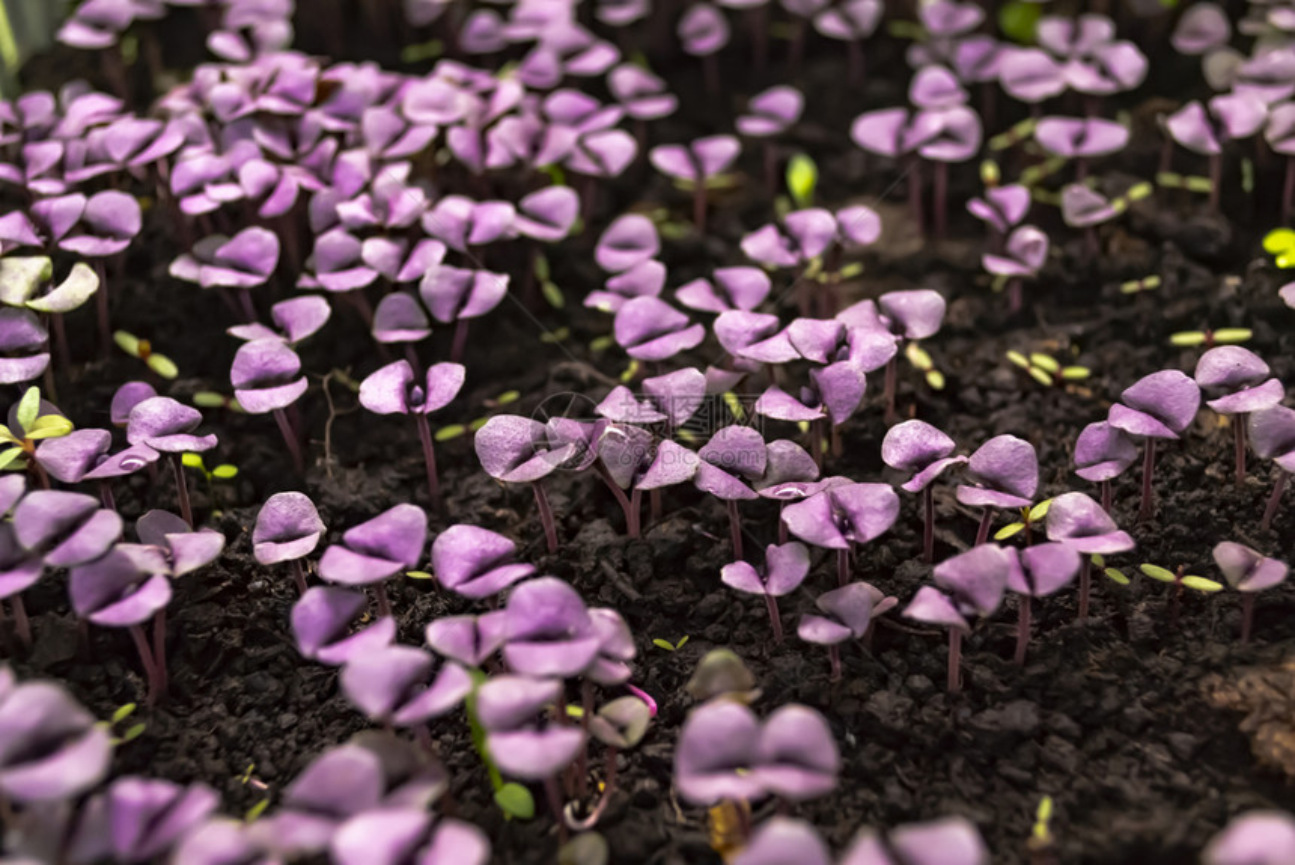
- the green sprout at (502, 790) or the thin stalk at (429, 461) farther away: The thin stalk.
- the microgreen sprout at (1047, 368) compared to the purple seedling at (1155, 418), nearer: The purple seedling.
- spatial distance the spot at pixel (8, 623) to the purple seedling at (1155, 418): 17 cm.
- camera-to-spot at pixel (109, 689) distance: 25 cm.
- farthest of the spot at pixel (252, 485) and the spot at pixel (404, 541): The spot at pixel (252, 485).
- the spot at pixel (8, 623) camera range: 26 cm.
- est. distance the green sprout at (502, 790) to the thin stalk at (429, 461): 7 cm.
